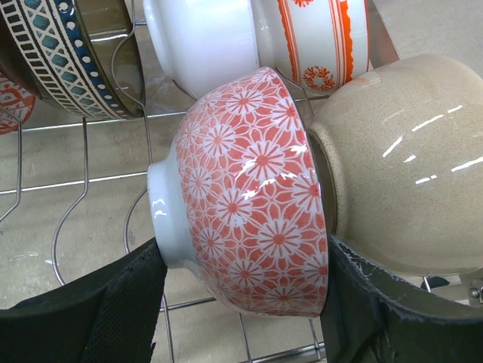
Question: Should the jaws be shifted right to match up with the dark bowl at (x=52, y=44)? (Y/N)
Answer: N

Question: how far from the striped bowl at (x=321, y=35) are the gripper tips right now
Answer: 11.7 cm

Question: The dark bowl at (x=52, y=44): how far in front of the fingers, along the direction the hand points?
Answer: 6.0 cm

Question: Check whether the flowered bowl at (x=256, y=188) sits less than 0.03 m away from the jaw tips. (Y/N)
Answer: N

